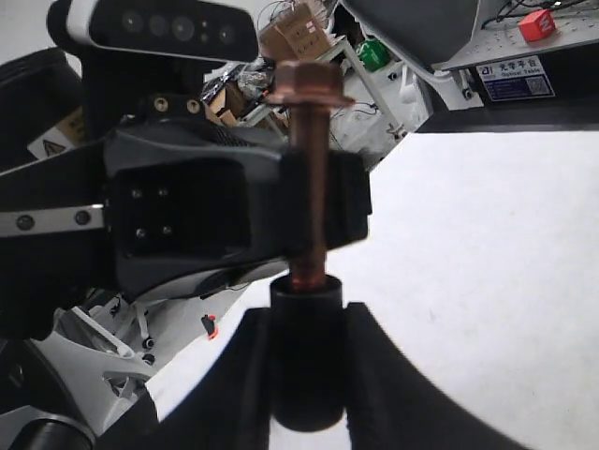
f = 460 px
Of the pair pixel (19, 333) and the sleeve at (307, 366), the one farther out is pixel (19, 333).
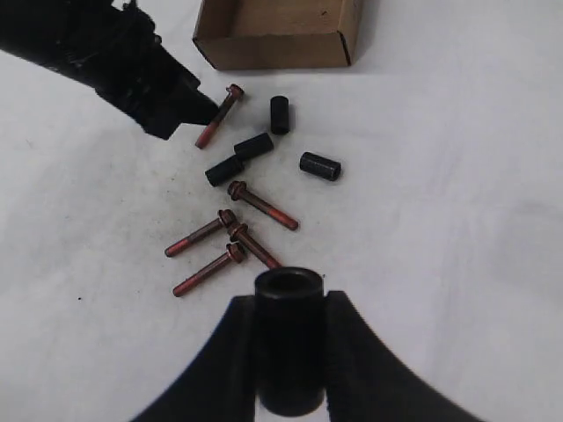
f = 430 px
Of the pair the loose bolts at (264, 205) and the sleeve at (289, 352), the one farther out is the loose bolts.
